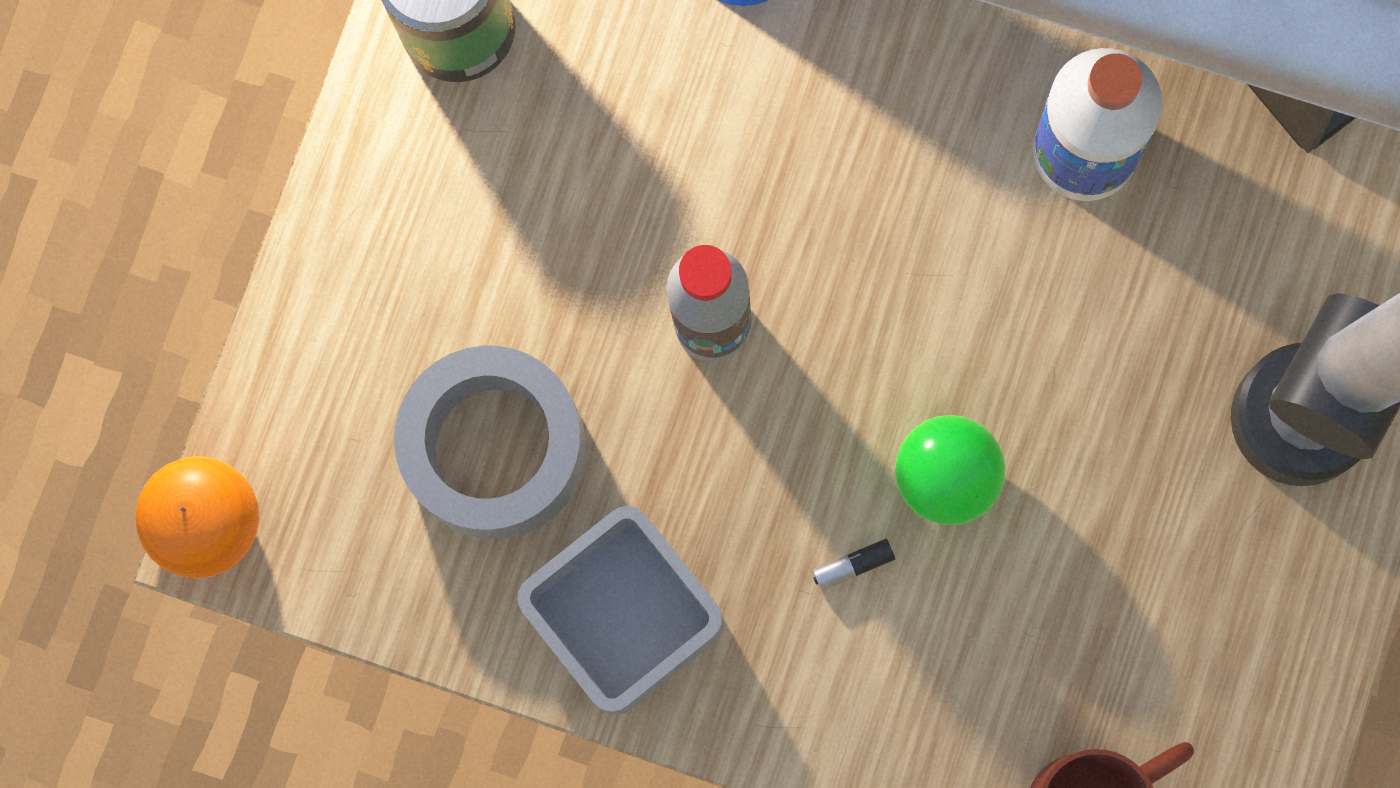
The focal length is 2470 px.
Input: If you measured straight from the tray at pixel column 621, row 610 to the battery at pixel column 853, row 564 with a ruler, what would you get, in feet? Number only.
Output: 0.5
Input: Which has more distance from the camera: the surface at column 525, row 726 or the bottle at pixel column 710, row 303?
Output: surface at column 525, row 726
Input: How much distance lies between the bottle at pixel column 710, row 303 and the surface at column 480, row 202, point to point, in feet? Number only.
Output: 0.7
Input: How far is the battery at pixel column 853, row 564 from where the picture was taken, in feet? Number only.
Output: 5.0
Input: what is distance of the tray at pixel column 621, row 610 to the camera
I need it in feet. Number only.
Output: 5.0
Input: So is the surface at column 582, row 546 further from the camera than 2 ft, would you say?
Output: yes
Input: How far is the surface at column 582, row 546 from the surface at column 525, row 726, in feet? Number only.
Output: 2.5
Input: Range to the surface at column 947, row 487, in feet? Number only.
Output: 4.8
